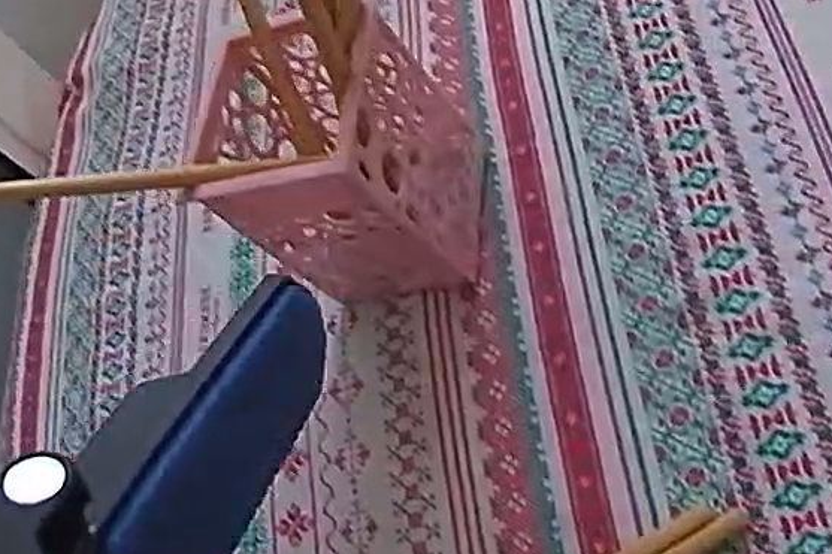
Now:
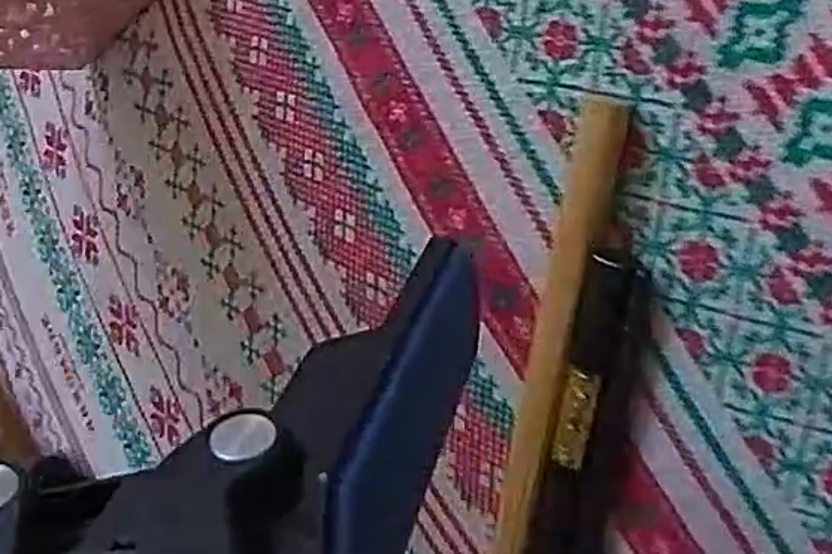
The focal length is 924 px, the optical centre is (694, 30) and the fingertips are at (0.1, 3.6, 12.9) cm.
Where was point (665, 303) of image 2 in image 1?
out of view
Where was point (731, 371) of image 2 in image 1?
out of view
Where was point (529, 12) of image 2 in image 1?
[668, 398]
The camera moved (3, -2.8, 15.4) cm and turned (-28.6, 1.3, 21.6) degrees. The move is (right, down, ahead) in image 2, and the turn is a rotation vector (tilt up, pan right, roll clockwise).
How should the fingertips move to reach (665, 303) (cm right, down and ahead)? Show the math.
Same point in image 1: out of view, so can't triangulate
Depth by eye ≈ 14.2 cm
Right of the camera = (x − centre x) × depth / focal length = (665 − 694) × 14.2 / 924 = -0.4 cm
Down from the camera = (y − centre y) × depth / focal length = (303 − 30) × 14.2 / 924 = 4.2 cm
Offset = (right, down, depth) − fingertips = (-0.4, 4.2, 14.2) − (0.1, 3.6, 12.9) = (-0.5, 0.6, 1.3) cm
Between the fingers? maybe
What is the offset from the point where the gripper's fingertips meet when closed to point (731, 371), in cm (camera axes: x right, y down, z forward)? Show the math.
Same point in image 1: out of view, so can't triangulate
Depth by eye ≈ 13.8 cm
Right of the camera ≈ 0.6 cm
Down from the camera ≈ 5.4 cm
Offset = (right, down, depth) − fingertips = (0.6, 5.4, 13.8) − (0.1, 3.6, 12.9) = (0.5, 1.8, 0.9) cm
Between the fingers? no
